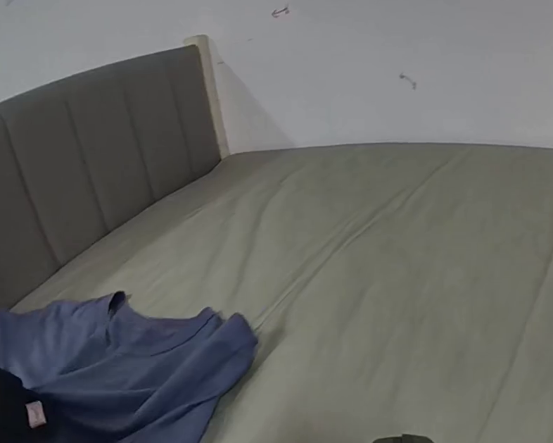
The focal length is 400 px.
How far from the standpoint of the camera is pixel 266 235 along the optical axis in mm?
649

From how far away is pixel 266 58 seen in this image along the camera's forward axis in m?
1.098

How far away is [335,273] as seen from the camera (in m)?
0.501

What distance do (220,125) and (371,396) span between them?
106.9 centimetres

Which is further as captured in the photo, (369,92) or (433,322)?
(369,92)

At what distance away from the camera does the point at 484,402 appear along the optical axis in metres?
0.269

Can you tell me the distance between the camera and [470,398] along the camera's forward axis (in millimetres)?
277

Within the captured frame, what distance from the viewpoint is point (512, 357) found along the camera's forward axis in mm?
300

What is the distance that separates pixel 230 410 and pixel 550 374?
0.292m

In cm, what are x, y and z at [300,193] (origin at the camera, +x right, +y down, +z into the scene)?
(4.7, -5.5, 79.4)

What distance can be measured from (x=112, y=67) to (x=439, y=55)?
2.535ft

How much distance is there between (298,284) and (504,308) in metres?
0.249

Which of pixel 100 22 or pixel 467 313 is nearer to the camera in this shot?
pixel 467 313

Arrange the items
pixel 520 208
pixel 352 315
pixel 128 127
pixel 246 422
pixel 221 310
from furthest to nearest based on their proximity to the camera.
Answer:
pixel 128 127
pixel 520 208
pixel 221 310
pixel 352 315
pixel 246 422

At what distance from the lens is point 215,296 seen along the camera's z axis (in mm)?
520

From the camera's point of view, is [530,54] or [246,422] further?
[530,54]

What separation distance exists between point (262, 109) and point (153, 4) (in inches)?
21.40

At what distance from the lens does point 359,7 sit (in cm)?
91.3

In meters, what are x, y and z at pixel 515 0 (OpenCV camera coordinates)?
(0.494, -0.533, 0.718)

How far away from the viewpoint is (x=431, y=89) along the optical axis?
0.912 metres

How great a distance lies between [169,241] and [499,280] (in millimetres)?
557

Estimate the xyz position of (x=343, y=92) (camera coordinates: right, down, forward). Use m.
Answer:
(0.164, -0.346, 1.032)

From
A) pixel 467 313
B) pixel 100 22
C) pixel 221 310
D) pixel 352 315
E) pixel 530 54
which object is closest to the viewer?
pixel 467 313
